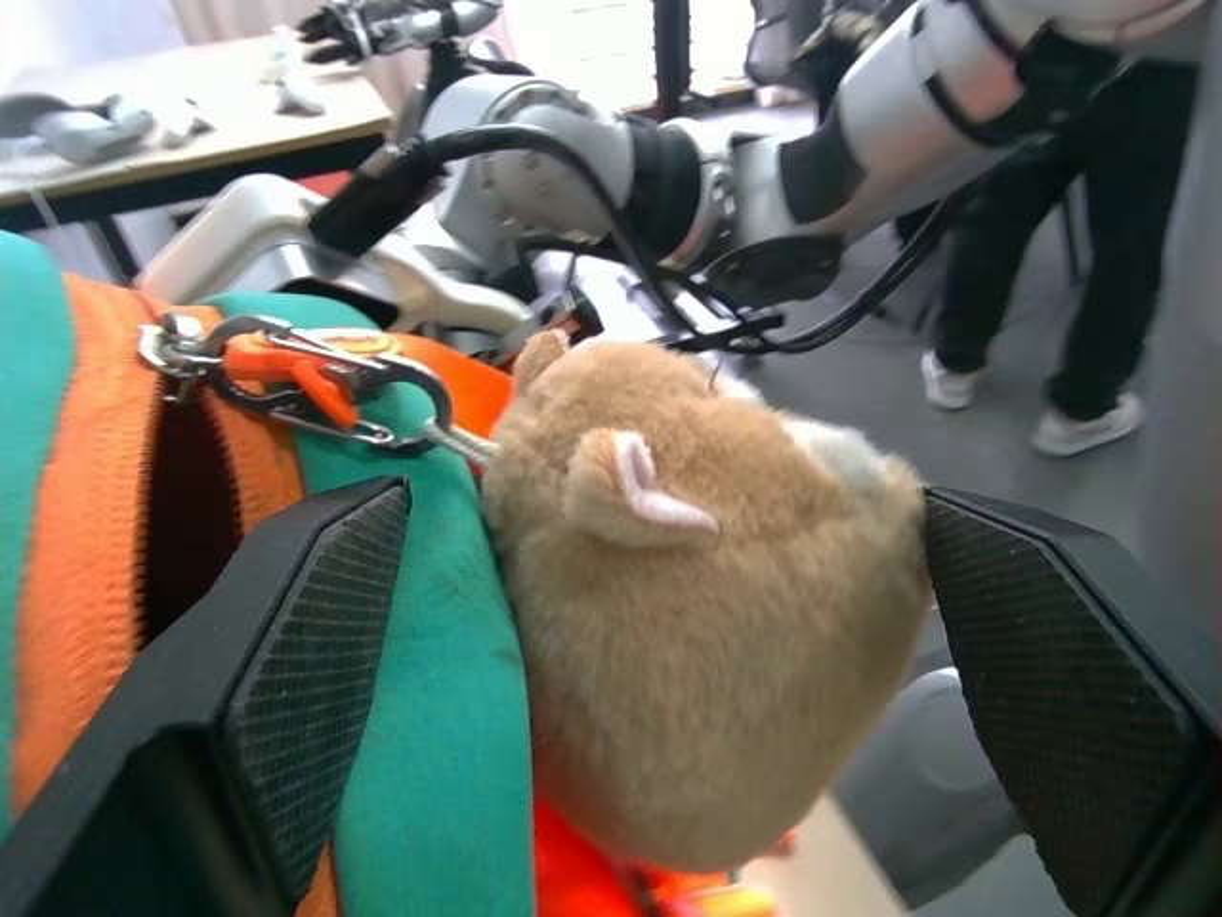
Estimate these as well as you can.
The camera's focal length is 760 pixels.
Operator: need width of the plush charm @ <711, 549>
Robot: 2.4 inches
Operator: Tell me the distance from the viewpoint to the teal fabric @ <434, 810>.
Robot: 3.5 inches
